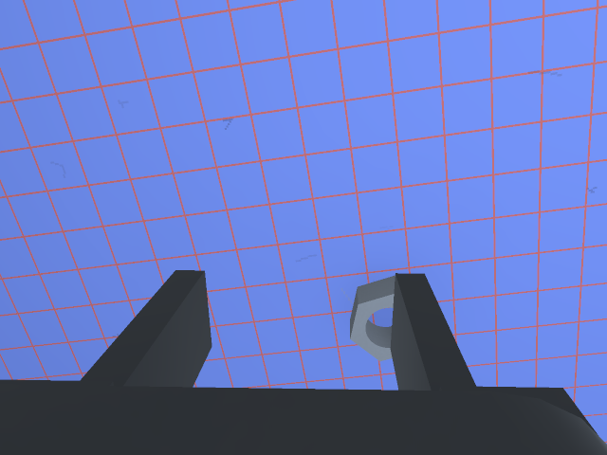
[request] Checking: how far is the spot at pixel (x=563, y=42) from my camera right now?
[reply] 9.4 centimeters.
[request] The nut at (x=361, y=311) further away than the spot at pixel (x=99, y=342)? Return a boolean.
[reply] False
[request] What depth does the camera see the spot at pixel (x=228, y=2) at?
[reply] 9.9 centimeters.
